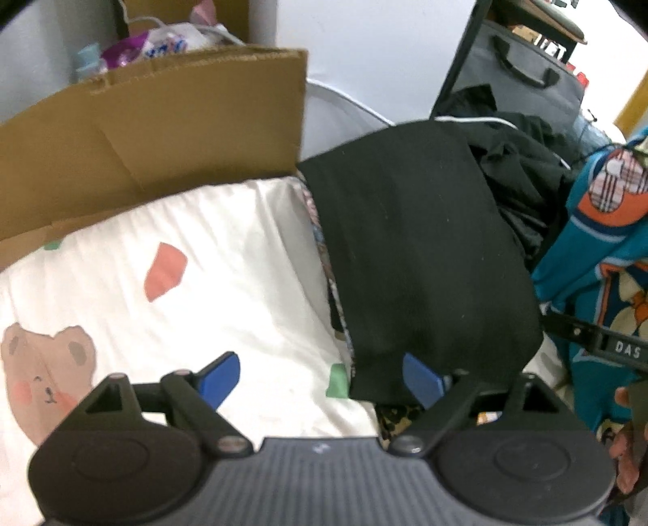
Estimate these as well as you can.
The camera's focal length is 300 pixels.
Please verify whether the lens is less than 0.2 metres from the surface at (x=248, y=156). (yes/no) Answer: no
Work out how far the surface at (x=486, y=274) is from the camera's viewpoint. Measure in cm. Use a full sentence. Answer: Looking through the camera, the surface at (x=486, y=274) is about 29.1 centimetres away.
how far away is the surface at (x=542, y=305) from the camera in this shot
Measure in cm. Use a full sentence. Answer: Seen from the camera, the surface at (x=542, y=305) lies at a depth of 33.6 centimetres.
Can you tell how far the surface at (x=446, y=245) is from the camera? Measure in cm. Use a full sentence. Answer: The camera is separated from the surface at (x=446, y=245) by 28.1 centimetres.
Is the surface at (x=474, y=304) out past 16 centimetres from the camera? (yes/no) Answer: yes
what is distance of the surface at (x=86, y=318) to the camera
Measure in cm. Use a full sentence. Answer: The range from the camera to the surface at (x=86, y=318) is 28.7 centimetres.
